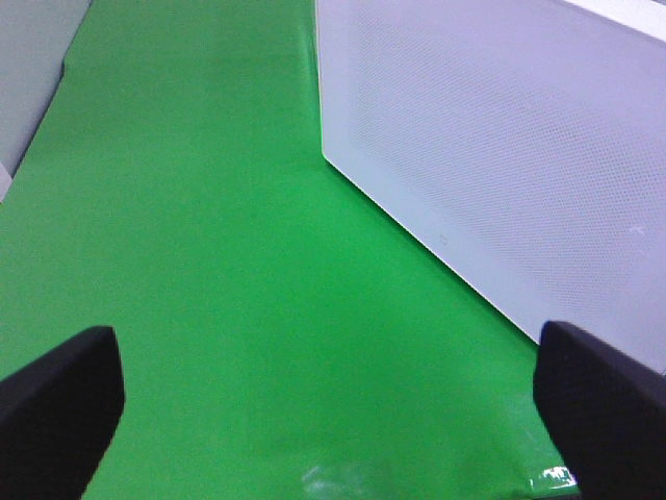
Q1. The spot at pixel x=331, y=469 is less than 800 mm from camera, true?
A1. Yes.

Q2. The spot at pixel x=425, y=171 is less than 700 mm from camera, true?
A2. Yes.

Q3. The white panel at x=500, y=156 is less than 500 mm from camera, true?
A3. Yes.

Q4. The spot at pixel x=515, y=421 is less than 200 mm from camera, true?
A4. No.

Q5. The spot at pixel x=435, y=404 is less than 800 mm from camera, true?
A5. Yes.

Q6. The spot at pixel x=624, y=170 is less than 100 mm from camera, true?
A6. No.

